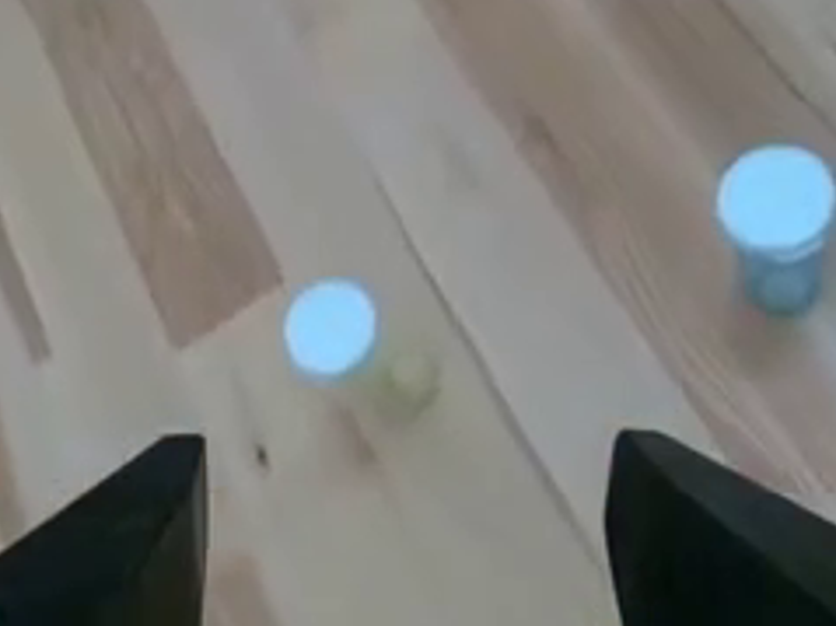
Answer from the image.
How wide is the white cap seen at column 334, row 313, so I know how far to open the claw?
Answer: 2.5cm
